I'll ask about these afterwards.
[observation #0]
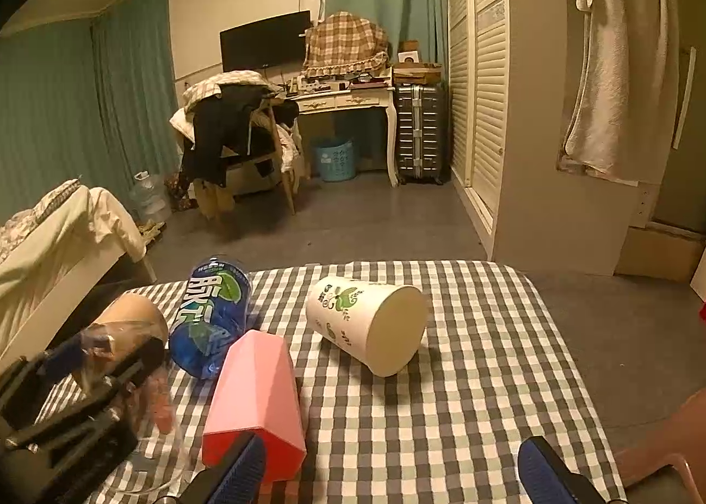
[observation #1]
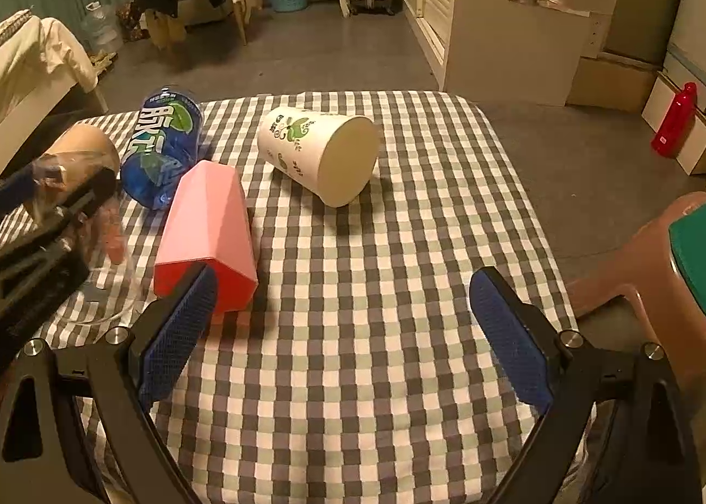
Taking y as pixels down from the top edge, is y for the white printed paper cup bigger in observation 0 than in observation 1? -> Yes.
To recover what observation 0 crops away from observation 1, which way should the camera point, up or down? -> Down.
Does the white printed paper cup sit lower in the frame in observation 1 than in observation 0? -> No.
